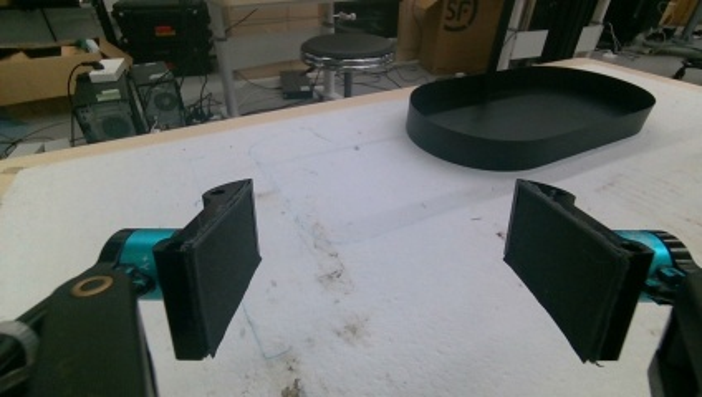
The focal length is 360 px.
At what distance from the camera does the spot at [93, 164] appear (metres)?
0.33

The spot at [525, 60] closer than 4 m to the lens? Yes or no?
Yes.

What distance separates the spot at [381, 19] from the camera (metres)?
2.72

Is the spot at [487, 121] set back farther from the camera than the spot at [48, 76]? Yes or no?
No.

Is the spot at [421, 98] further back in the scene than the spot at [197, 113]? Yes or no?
No.

